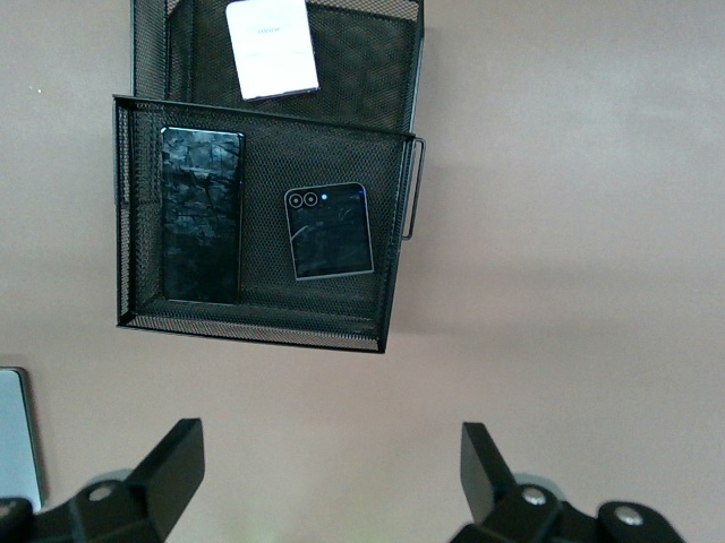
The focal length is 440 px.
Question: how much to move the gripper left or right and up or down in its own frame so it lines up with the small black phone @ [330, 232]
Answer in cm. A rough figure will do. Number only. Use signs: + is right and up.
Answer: -2, 7

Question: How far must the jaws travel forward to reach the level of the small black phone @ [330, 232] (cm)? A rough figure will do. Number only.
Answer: 23

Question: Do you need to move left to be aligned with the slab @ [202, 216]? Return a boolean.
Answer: True

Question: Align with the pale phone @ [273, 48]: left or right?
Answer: left

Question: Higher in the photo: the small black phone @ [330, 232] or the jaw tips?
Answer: The small black phone @ [330, 232]

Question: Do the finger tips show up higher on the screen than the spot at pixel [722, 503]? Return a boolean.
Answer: True

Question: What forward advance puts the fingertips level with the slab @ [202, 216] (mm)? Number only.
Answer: 245

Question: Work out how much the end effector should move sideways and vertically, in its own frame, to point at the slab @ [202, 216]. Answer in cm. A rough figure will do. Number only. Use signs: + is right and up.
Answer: -13, 8

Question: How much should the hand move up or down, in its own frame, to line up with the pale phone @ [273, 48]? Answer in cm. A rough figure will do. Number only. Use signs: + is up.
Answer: 25

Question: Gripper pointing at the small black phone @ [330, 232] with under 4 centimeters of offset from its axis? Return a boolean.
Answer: False

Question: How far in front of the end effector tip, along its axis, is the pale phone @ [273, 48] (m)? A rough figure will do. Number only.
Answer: 0.31

